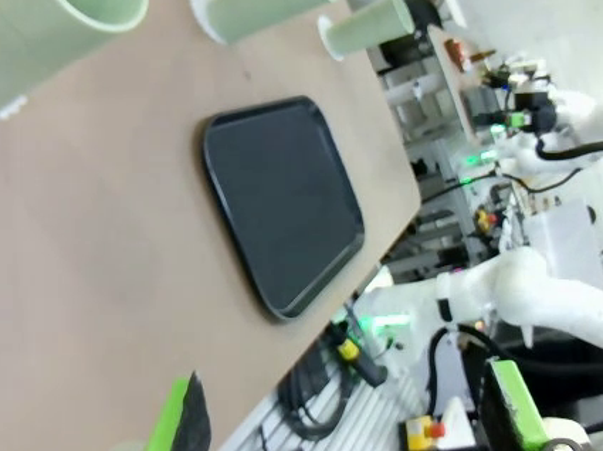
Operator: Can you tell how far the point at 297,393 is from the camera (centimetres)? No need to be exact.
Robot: about 83 centimetres
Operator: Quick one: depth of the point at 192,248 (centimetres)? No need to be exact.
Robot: about 51 centimetres
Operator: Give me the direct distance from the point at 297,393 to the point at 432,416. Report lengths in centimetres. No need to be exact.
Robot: about 60 centimetres
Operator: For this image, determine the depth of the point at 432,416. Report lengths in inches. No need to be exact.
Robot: about 50 inches
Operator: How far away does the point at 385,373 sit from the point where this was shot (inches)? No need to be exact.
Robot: about 41 inches
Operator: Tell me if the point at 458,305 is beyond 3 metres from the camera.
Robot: no
